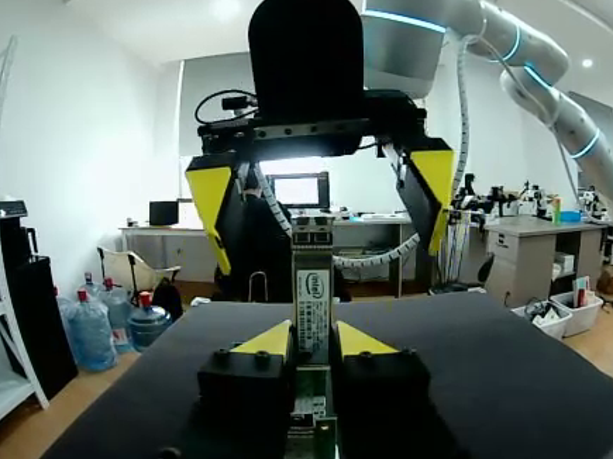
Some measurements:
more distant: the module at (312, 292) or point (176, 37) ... point (176, 37)
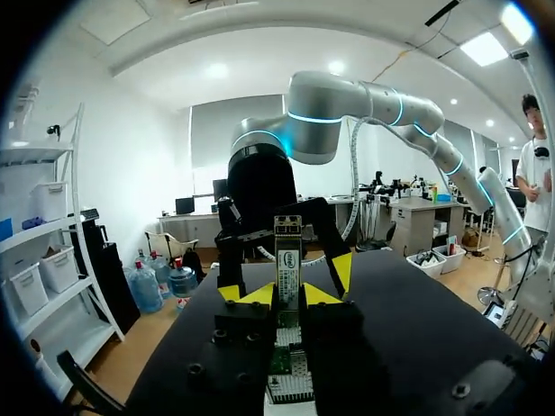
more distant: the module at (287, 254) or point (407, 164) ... point (407, 164)
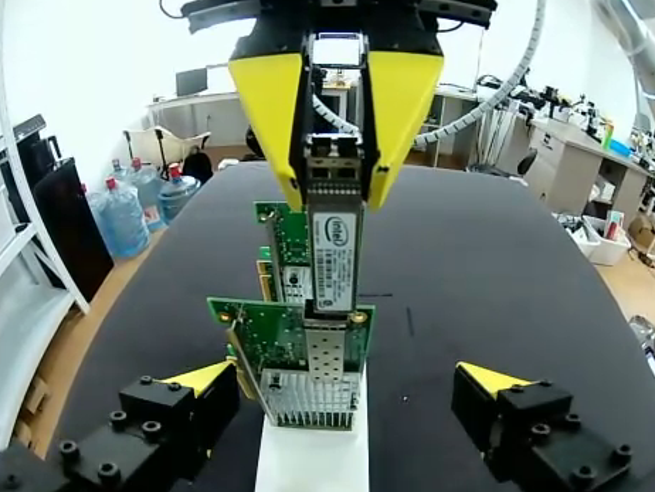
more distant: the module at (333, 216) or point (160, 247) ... point (160, 247)
